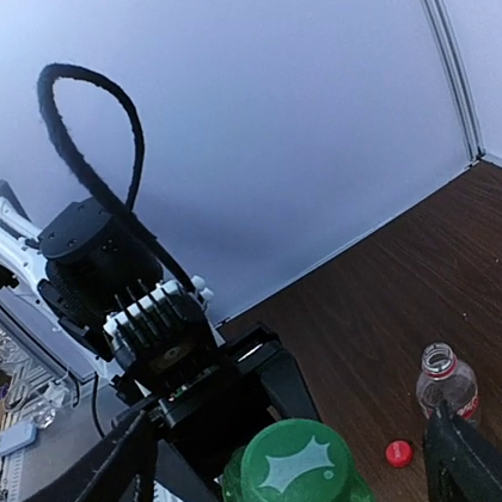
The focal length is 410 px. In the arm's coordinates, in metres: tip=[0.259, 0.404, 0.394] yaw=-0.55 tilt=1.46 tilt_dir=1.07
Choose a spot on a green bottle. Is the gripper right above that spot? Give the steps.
Green bottle: at (295, 465)
Where the gripper would land: (292, 437)
Gap right in the picture ≈ 0.000 m
Gap up in the picture ≈ -0.007 m
Picture right, in the arm's axes = (cos(yaw), sin(yaw)) = (cos(-0.55), sin(-0.55)) = (0.853, -0.523)
Picture up, in the arm's axes = (-sin(yaw), cos(yaw)) = (0.523, 0.853)
Move = gap right * picture right + gap up * picture up = 0.000 * (0.853, -0.523) + (-0.007) * (0.523, 0.853) = (-0.004, -0.006) m
Goal = tip + move = (0.259, 0.404) + (-0.004, -0.006) = (0.255, 0.398) m
Distance to move = sqrt((-0.004)^2 + (-0.006)^2) = 0.007 m
Lined up (within 0.02 m)? 0.007 < 0.02, so yes
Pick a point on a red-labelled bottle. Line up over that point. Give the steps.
Red-labelled bottle: at (447, 379)
Where the gripper would land: (292, 437)
Gap right in the picture ≈ 0.051 m
Gap up in the picture ≈ 0.157 m
Picture right, in the arm's axes = (cos(yaw), sin(yaw)) = (cos(-0.55), sin(-0.55)) = (0.853, -0.523)
Picture up, in the arm's axes = (-sin(yaw), cos(yaw)) = (0.523, 0.853)
Move = gap right * picture right + gap up * picture up = 0.051 * (0.853, -0.523) + 0.157 * (0.523, 0.853) = (0.126, 0.107) m
Goal = tip + move = (0.259, 0.404) + (0.126, 0.107) = (0.385, 0.511) m
Distance to move = sqrt(0.126^2 + 0.107^2) = 0.165 m
Already lined up (within 0.02 m)? 0.165 >= 0.02, so no
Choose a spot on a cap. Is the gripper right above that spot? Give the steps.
Cap: at (399, 453)
Where the gripper would land: (292, 437)
Gap right in the picture ≈ -0.022 m (measured parallel to the ground, though from here the point appears right of the landing spot)
Gap up in the picture ≈ 0.152 m (measured parallel to the ground, though from here the point appears below the landing spot)
Picture right, in the arm's axes = (cos(yaw), sin(yaw)) = (cos(-0.55), sin(-0.55)) = (0.853, -0.523)
Picture up, in the arm's axes = (-sin(yaw), cos(yaw)) = (0.523, 0.853)
Move = gap right * picture right + gap up * picture up = -0.022 * (0.853, -0.523) + 0.152 * (0.523, 0.853) = (0.061, 0.141) m
Goal = tip + move = (0.259, 0.404) + (0.061, 0.141) = (0.320, 0.545) m
Distance to move = sqrt(0.061^2 + 0.141^2) = 0.154 m
Lined up (within 0.02 m)? 0.154 >= 0.02, so no
